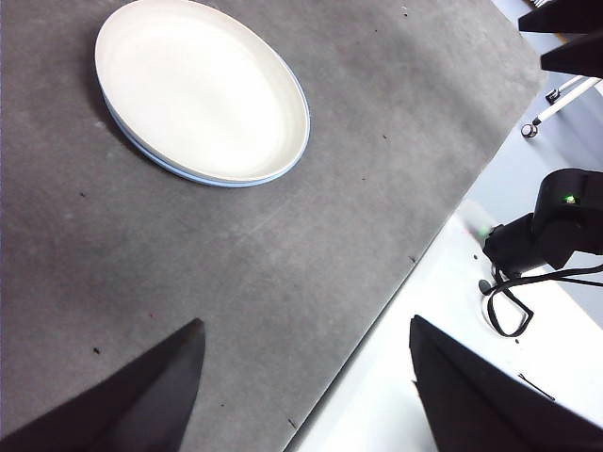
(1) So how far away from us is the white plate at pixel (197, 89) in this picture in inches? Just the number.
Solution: 16.7
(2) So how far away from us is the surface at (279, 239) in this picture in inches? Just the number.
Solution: 16.1
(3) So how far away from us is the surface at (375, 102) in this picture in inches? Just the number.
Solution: 21.8
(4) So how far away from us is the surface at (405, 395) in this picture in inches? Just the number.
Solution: 15.9
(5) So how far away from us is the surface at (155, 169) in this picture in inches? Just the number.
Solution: 14.9
